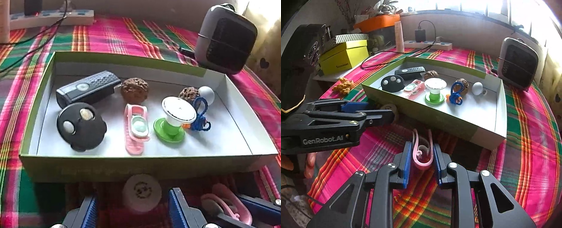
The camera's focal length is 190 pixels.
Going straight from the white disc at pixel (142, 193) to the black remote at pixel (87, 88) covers eleven centimetres.
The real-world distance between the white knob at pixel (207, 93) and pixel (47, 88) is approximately nineteen centimetres.
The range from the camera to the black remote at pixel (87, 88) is seventeen centimetres.
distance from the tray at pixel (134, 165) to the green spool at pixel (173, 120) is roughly six centimetres
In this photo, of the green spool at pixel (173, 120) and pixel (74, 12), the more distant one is pixel (74, 12).
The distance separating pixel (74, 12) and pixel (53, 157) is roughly forty-one centimetres.
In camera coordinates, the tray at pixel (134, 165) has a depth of twelve centimetres.
